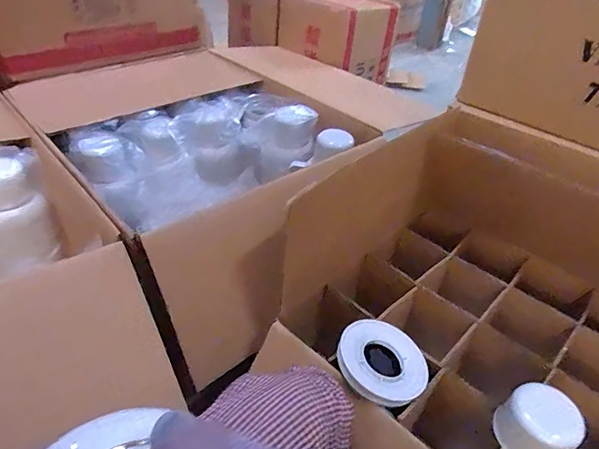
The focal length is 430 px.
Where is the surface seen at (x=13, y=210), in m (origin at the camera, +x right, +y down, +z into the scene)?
(-0.506, -0.025, 0.755)

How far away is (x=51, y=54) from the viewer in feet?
3.373

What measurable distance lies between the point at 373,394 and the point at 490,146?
45.9cm

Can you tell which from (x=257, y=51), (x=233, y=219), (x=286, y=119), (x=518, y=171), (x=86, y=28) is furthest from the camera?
(x=257, y=51)

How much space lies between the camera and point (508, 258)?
82.1cm

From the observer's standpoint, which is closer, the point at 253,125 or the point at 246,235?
the point at 246,235

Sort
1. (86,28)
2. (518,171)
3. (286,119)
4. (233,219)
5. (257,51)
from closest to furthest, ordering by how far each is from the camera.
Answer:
(233,219) → (518,171) → (286,119) → (86,28) → (257,51)

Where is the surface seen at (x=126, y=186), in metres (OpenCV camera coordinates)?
(-0.341, -0.075, 0.844)

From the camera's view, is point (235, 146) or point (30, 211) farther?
point (235, 146)

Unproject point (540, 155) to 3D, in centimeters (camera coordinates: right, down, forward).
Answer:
(39.8, -11.3, 70.7)

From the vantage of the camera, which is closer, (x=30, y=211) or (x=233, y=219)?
(x=233, y=219)

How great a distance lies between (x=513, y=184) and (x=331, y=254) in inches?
13.65

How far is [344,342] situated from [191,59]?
100.0 centimetres

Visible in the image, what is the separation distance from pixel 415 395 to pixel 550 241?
1.343 feet

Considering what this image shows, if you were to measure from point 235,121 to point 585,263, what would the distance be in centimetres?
72.2

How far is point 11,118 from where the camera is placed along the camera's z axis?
927 mm

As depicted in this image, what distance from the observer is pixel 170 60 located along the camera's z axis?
47.88 inches

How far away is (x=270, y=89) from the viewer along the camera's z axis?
101.2 cm

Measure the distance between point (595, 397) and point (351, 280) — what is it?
0.379 metres

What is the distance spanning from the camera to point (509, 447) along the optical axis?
504mm

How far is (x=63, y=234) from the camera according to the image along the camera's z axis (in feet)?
2.709

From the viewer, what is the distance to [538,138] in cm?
69.5

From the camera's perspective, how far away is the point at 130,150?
32.22 inches
